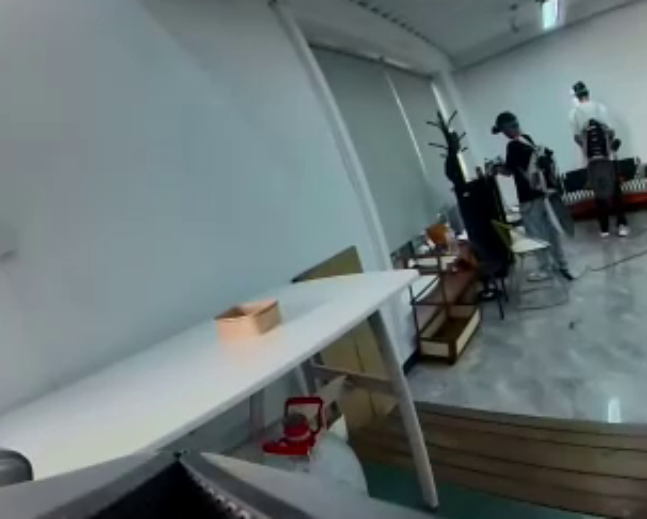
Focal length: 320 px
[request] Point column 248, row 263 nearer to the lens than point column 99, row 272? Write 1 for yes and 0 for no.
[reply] 0
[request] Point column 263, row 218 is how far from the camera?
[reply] 57.7 inches.
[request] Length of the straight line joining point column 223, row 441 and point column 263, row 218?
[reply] 37.7 inches.
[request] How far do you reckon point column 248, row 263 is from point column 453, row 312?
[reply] 77.3 inches.
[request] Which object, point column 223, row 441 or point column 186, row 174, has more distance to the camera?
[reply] Point column 186, row 174.
